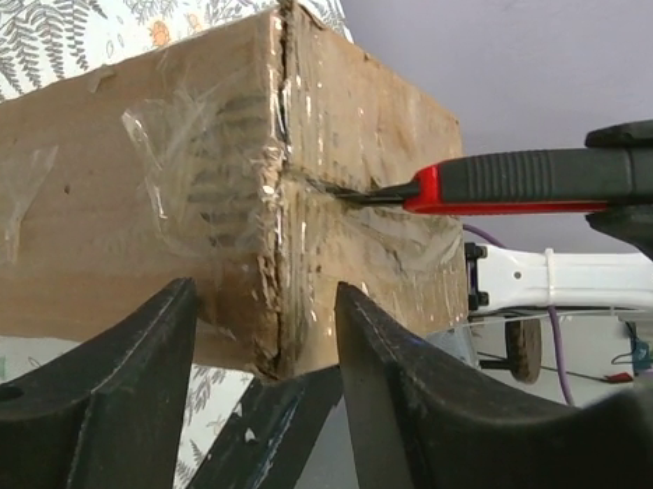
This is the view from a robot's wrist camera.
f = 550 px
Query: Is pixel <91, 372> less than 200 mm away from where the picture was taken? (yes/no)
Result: yes
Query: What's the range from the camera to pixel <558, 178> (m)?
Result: ~0.171 m
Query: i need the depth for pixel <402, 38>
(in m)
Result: ~0.727 m
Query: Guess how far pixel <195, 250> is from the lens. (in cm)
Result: ~14.3 cm
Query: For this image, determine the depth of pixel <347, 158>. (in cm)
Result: ~17.3 cm
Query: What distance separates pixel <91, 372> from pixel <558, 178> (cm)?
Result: ~14.4 cm
